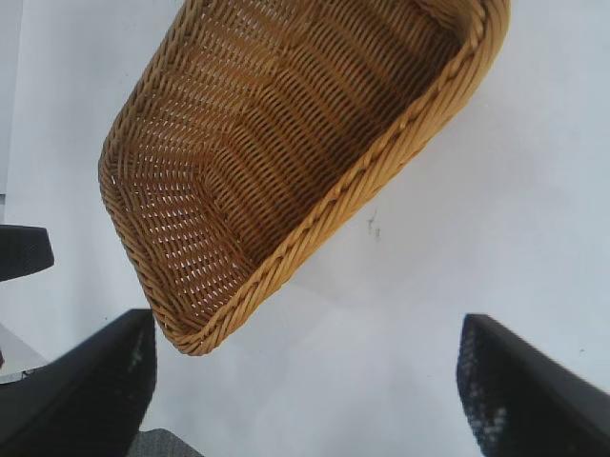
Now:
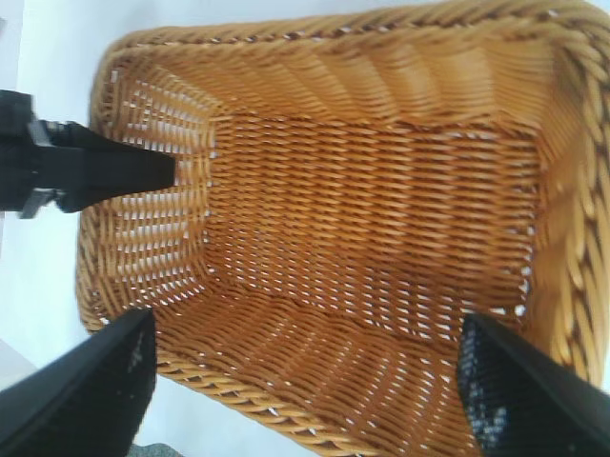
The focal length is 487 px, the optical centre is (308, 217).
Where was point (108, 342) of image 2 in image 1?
on the gripper
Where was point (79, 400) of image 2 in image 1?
on the gripper
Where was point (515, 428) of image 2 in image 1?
on the gripper
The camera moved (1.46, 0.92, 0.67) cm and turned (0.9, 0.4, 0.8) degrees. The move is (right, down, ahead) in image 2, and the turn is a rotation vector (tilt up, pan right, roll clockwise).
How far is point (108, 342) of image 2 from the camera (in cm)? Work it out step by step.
Match in image 1: it moves with the camera, so can't triangulate
Depth ≈ 9.8 cm
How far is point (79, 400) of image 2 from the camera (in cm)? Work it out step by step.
Match in image 1: it moves with the camera, so can't triangulate
Depth ≈ 8.3 cm
